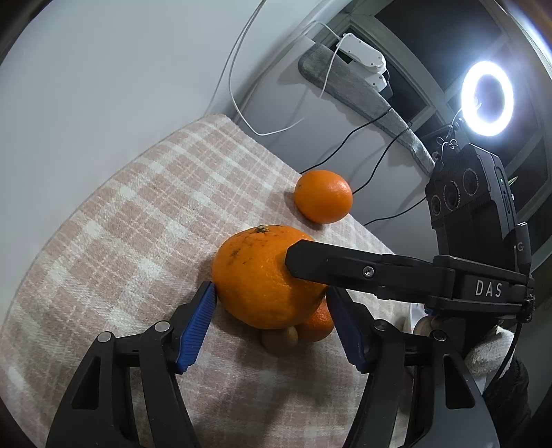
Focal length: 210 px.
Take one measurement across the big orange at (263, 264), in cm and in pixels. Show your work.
Real size ≈ 6.0 cm
Edges: (253, 227), (281, 328)
Apparent size = √((281 − 253)² + (328 − 227)²) = 105 px
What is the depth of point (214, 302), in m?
0.115
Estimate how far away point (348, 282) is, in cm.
8.4
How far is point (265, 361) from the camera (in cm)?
12.5
